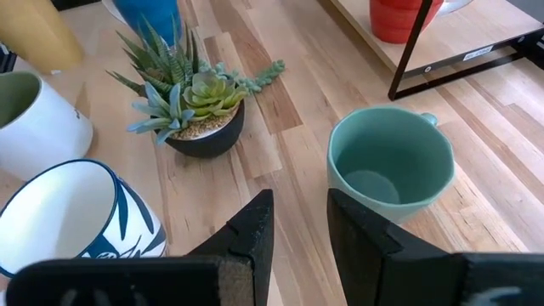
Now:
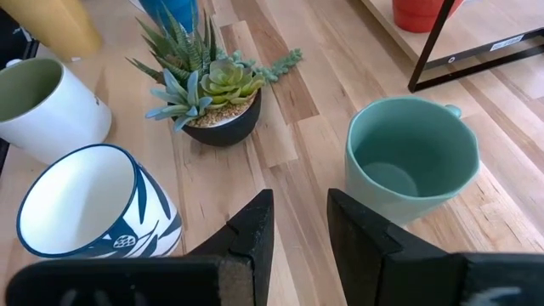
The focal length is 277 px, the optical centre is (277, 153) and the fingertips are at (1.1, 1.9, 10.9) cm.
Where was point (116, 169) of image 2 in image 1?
[96, 185]
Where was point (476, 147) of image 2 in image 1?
[451, 153]
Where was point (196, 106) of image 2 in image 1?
[179, 119]
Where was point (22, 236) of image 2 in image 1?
out of view
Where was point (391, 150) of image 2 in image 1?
[372, 158]
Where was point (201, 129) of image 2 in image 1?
[184, 141]
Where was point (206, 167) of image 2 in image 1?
[190, 179]
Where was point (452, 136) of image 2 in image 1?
[429, 143]
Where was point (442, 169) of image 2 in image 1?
[421, 175]
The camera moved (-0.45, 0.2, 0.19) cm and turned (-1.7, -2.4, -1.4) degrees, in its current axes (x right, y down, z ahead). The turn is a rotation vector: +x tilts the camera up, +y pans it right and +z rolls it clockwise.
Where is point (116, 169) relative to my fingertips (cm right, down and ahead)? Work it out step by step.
Match in image 1: (96, 185)
Lens distortion: small
Without the rotation = (96, 185) rotated by (1.7, 2.4, 1.4) degrees = (112, 172)
Shift in x = 112 - 116 = -4 px, too small to triangulate
Depth: about 22.5 cm
Right of the camera = (x - centre x) * depth / focal length = (116 - 277) * 22.5 / 277 = -13.1 cm
Down from the camera = (y - centre y) * depth / focal length = (169 - 153) * 22.5 / 277 = 1.3 cm
Offset = (right, down, depth) - fingertips = (-13.1, 1.3, 22.5) - (1.1, 1.9, 10.9) = (-14.2, -0.6, 11.6) cm
Is that point where the fingertips would close? no
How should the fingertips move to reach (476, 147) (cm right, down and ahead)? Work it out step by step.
Match in image 1: (451, 153)
Lens distortion: small
Without the rotation = (451, 153) rotated by (1.7, 2.4, 1.4) degrees = (468, 149)
Shift in x = 468 - 476 = -8 px, too small to triangulate
Depth: about 18.6 cm
Right of the camera: about 13.6 cm
Down from the camera: about -0.4 cm
Offset = (right, down, depth) - fingertips = (13.6, -0.4, 18.6) - (1.1, 1.9, 10.9) = (12.5, -2.3, 7.7) cm
Is that point where the fingertips would close? no
